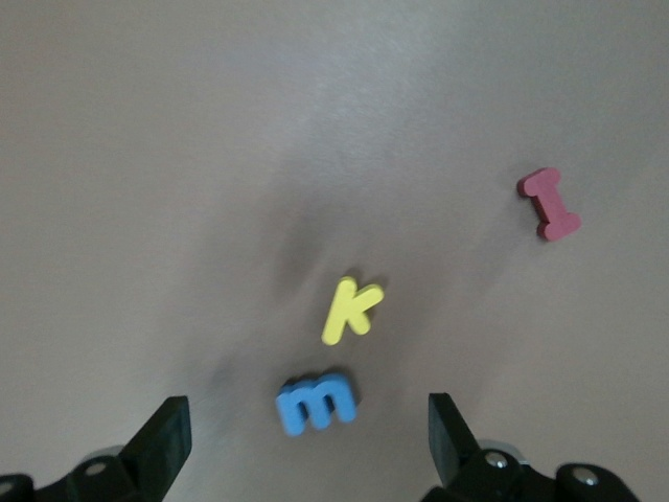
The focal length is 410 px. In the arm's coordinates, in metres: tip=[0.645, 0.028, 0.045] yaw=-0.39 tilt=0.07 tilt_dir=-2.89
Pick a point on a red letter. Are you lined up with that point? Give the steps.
Red letter: at (549, 204)
Going straight down, the gripper lands at: (319, 355)
Offset right in the picture ~ 0.109 m
Offset up in the picture ~ 0.076 m
Picture right, in the arm's axes = (cos(yaw), sin(yaw)) = (cos(-0.39), sin(-0.39)) = (0.925, -0.380)
Picture up, in the arm's axes = (-sin(yaw), cos(yaw)) = (0.380, 0.925)
Move = offset right * picture right + offset up * picture up = 0.109 * (0.925, -0.380) + 0.076 * (0.380, 0.925) = (0.130, 0.029) m
Target = tip + move = (0.645, 0.028) + (0.130, 0.029) = (0.775, 0.057) m
Length of the move = sqrt(0.130**2 + 0.029**2) = 0.133 m
Lined up (within 0.02 m)? 0.133 >= 0.02, so no
